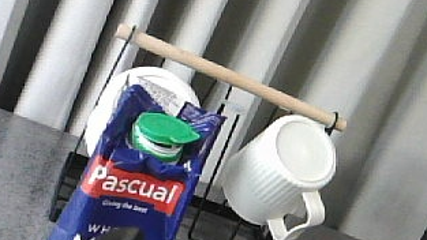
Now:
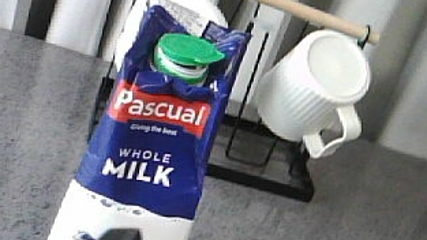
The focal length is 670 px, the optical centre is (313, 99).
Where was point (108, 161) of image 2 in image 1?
[76, 236]
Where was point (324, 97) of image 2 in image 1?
[290, 181]
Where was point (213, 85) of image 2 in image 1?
[187, 164]
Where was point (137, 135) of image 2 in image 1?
[107, 211]
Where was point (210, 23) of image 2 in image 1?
[186, 104]
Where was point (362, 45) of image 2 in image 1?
[329, 132]
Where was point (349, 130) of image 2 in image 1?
[313, 216]
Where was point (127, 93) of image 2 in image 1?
[102, 169]
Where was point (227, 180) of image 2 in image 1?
out of view
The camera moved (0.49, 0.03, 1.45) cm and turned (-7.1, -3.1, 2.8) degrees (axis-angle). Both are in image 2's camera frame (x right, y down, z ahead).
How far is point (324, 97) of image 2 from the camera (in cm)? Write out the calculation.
Same point in image 1: (290, 181)
Lens distortion: small
With the camera's turn undone = (290, 181) rotated by (7.1, 3.1, -2.8) degrees = (328, 98)
Disparity in x = 328 − 324 = 4 px, too small to triangulate
Depth by eye ≈ 58.8 cm
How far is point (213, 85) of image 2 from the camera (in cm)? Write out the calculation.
Same point in image 1: (187, 164)
Lens distortion: small
With the camera's turn undone = (187, 164) rotated by (7.1, 3.1, -2.8) degrees = (226, 86)
Disparity in x = 226 − 213 = 13 px
Pixels from centre = 226 − 313 = -87 px
Depth = (focal length × move right − pixels from centre × move ahead) ÷ disparity = (670 × 0.49 − (-87) × 1.45) ÷ 13 = (328.3 − (-126.15)) ÷ 13 = 454.45 ÷ 13 = 35.0 cm
